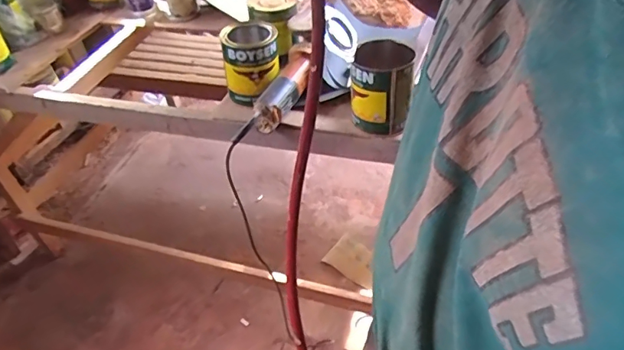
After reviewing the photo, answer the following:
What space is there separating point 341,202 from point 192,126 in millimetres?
953

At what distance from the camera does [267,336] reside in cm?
141.1

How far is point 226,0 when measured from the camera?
135.4 centimetres

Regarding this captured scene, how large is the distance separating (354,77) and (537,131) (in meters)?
0.60

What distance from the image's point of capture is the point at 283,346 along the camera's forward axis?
4.577 feet

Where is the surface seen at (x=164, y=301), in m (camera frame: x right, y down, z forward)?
(-0.473, 0.407, 1.510)

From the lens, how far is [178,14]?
1.22 metres

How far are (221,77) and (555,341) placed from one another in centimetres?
173.7

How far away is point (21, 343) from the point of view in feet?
4.74

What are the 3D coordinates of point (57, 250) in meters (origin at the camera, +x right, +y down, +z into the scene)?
(-0.922, 0.273, 1.684)

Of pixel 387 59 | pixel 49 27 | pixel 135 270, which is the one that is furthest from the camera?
pixel 135 270

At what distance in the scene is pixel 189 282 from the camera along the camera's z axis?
1543 millimetres

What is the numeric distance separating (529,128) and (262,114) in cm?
66.4

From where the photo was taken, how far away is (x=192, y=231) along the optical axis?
5.519 feet

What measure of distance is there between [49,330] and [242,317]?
61.6 cm

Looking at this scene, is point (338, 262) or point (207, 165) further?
point (207, 165)

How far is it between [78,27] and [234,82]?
61.2 centimetres

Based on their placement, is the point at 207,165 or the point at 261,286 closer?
the point at 261,286

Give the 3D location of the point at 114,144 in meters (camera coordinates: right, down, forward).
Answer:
(-0.892, -0.137, 2.114)

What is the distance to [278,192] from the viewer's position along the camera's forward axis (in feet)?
6.36

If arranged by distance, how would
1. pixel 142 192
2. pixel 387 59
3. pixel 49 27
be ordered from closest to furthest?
pixel 387 59 < pixel 49 27 < pixel 142 192

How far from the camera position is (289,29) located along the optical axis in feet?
3.22
